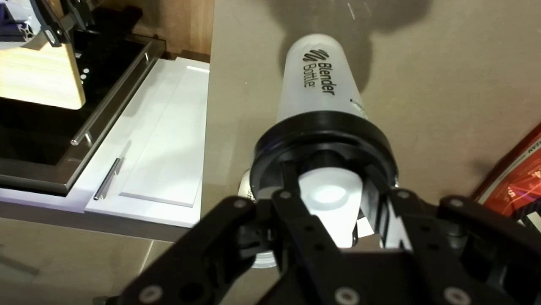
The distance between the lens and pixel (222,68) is 39.4 cm.
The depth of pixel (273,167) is 17.7 cm.
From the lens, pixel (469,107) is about 41.1 cm away.
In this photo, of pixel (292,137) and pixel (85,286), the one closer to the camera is pixel (292,137).
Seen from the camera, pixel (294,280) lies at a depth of 8.5 cm.
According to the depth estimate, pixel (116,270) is 82.7 cm from the camera.
